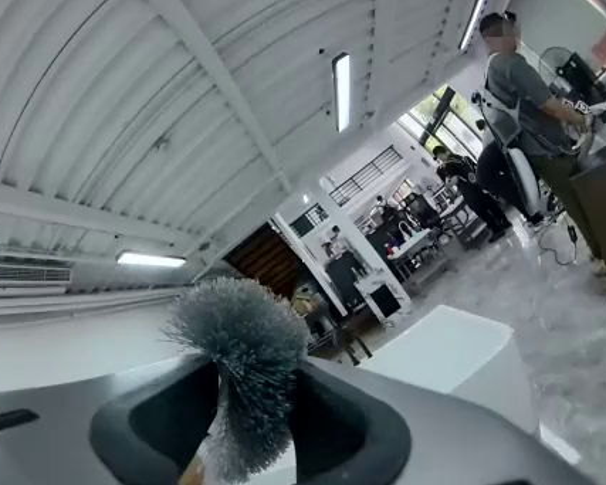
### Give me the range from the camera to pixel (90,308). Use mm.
1891 millimetres

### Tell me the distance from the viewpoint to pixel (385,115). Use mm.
3533 millimetres

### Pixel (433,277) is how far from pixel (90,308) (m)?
5.125 metres

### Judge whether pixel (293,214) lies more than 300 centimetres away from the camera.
Yes

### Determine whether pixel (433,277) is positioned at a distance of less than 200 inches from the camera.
Yes

